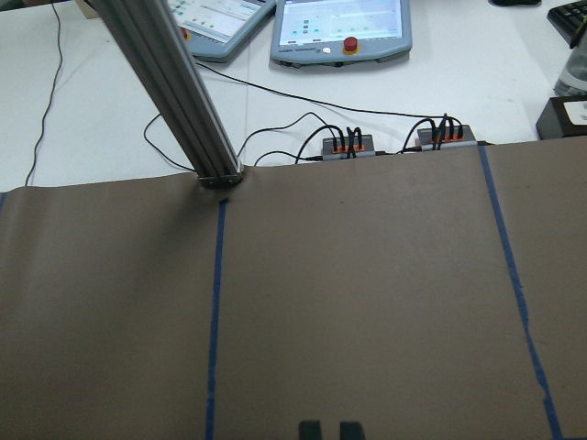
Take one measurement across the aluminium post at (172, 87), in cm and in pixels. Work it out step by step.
True span ~ 6.7 cm
Edge pixels: (152, 100), (198, 72)
Apparent span = sqrt((198 - 152)**2 + (100 - 72)**2) = 54 px
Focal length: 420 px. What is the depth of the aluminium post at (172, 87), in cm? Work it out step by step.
Depth = focal length * true span / apparent span = 420 * 6.7 / 54 = 52.1 cm
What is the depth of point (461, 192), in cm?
61.7
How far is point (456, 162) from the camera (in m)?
0.641
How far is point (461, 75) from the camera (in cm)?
84.2
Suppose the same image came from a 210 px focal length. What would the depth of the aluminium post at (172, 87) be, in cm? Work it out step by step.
Depth = focal length * true span / apparent span = 210 * 6.7 / 54 = 26.1 cm
